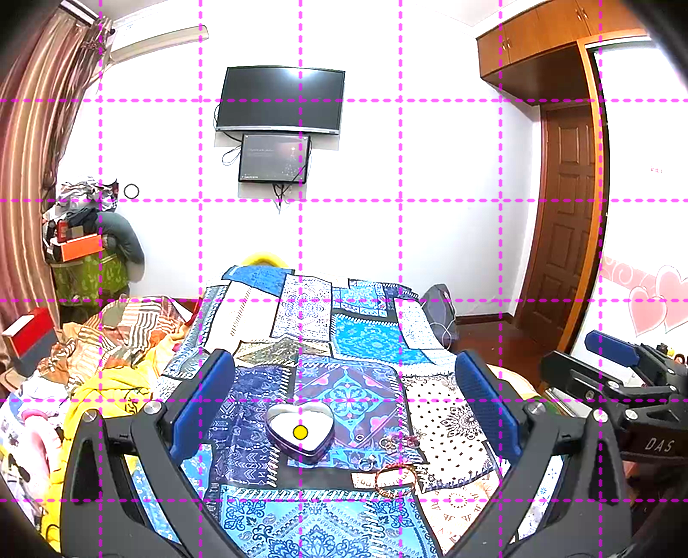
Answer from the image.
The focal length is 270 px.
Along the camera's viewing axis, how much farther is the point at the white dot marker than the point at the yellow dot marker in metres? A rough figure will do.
Approximately 0.9 m.
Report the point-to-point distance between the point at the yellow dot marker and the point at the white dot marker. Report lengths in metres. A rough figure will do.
Approximately 1.8 m.
